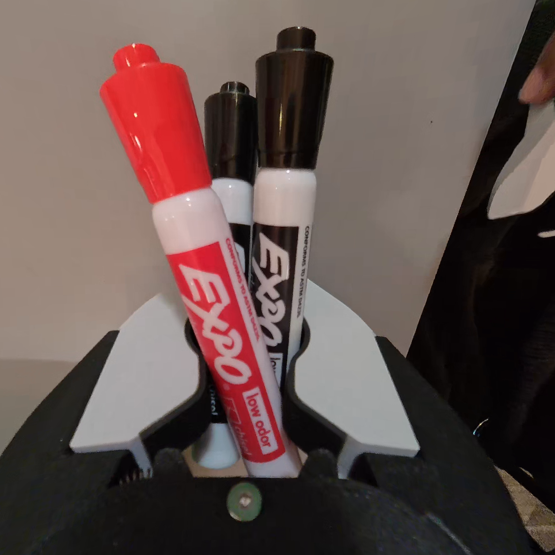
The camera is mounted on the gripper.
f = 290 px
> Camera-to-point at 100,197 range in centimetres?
12.5
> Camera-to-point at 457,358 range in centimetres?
25.2
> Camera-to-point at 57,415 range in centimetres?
6.1
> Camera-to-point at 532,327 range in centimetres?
21.8
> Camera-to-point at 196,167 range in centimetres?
6.4
